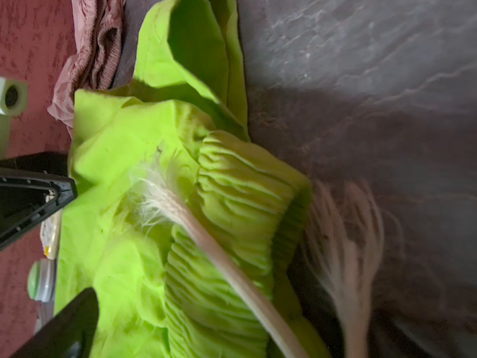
How far do I need to slide sideways to line up with the gathered waistband near (233,188) (m)?
=> 0.008 metres right
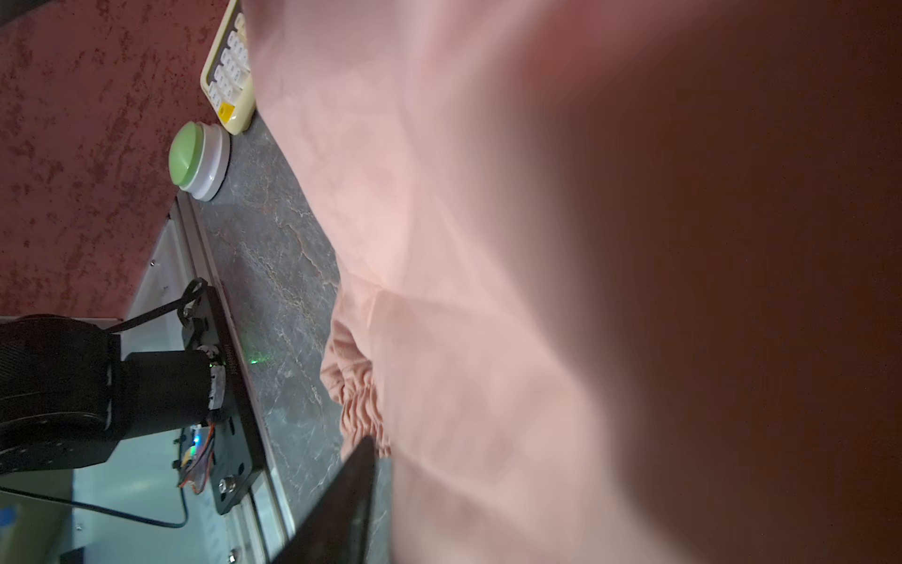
How far do I need to slide sideways to line up with the cream calculator near (229,73) (m)?
=> 0.224 metres left
